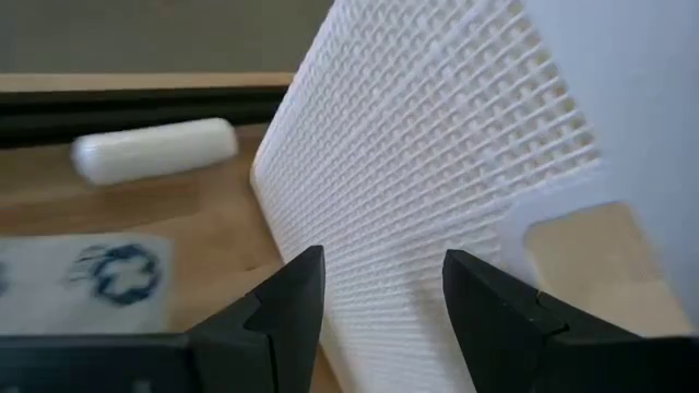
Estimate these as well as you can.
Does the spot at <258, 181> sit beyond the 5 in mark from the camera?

yes

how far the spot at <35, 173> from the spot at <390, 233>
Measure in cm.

Roughly 17.0 cm in a straight line.

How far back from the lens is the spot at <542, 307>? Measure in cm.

I'd say 6.7 cm.

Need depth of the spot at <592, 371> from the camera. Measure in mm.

Roughly 49 mm from the viewpoint.

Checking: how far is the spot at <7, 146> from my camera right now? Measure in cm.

I'd say 16.5 cm.

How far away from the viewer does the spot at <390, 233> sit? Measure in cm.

Estimated at 13.9 cm.

